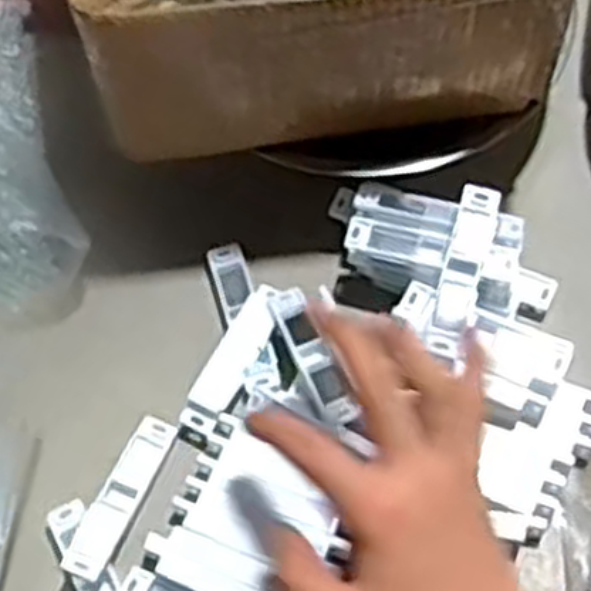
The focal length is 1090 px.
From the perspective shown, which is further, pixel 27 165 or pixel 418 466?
pixel 27 165

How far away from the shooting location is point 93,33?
508 millimetres

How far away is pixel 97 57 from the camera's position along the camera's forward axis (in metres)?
0.526

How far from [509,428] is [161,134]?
0.243m

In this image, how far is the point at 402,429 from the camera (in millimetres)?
488

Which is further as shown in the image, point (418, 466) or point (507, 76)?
point (507, 76)

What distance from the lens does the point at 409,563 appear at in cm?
46.3

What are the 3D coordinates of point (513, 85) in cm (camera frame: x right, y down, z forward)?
(11.7, -11.2, 57.6)

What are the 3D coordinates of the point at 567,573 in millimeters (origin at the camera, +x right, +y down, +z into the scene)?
(139, 141, 559)

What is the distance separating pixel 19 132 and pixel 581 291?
1.134 feet

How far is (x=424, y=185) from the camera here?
2.009 ft

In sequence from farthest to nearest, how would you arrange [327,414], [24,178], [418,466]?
[24,178], [327,414], [418,466]

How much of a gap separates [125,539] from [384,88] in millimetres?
274

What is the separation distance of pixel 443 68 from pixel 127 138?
17.3cm

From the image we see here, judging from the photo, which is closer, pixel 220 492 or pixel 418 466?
pixel 418 466

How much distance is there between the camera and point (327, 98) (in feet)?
1.901

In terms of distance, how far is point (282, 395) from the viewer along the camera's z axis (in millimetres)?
591

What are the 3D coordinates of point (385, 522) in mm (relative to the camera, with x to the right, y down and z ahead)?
(39, 97, 472)

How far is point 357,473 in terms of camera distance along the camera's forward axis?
0.482 m

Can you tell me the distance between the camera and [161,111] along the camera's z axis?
1.874 ft

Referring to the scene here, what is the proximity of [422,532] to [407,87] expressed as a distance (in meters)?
0.237

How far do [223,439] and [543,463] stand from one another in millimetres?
168

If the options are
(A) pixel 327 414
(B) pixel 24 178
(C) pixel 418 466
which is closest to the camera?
(C) pixel 418 466
